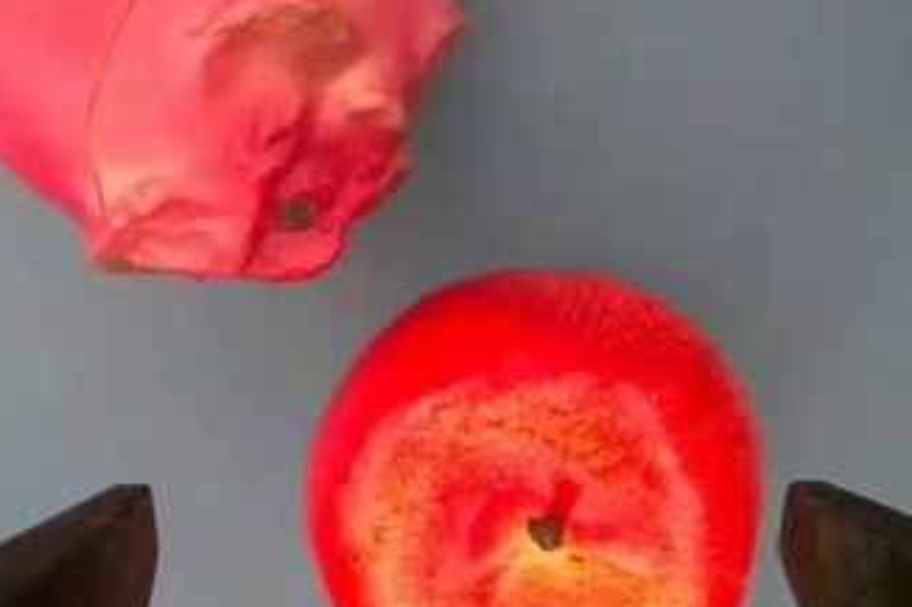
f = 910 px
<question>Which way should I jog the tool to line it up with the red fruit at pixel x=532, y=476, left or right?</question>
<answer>Right</answer>
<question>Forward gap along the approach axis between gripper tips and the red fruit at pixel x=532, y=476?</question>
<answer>23 millimeters</answer>
